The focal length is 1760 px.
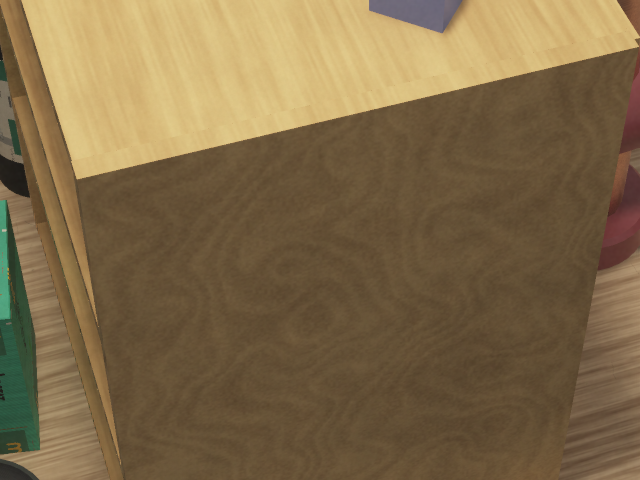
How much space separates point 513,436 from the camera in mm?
1135

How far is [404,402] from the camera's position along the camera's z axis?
3.491 ft

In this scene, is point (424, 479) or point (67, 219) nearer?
point (67, 219)

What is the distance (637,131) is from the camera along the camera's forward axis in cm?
124.5

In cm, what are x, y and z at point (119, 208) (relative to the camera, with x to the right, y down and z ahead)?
(-9.7, -1.5, 85.5)

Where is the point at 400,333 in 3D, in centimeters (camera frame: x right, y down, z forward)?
(4.6, 5.3, 100.9)

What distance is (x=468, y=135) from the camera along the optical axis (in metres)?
0.896

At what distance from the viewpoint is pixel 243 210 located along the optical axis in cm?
88.5

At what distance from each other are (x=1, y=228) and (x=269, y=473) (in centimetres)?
25.2

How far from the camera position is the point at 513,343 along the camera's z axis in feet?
3.456

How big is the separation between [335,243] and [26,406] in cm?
35.5

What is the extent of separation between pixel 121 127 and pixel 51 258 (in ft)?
1.631

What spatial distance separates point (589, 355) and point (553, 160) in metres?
0.384

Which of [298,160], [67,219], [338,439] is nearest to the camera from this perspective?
[298,160]

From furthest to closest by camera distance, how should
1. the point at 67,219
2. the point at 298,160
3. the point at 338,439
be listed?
the point at 338,439, the point at 67,219, the point at 298,160

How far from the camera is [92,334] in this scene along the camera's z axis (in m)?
1.115

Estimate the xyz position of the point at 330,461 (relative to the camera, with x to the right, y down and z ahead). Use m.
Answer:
(0.006, 0.137, 1.088)

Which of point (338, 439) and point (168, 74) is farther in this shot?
point (338, 439)

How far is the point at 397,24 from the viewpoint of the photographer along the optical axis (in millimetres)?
898

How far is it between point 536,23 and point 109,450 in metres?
0.486

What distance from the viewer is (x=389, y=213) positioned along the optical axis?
0.923 metres

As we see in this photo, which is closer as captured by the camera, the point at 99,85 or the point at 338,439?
the point at 99,85

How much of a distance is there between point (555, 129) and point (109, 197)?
23.6cm
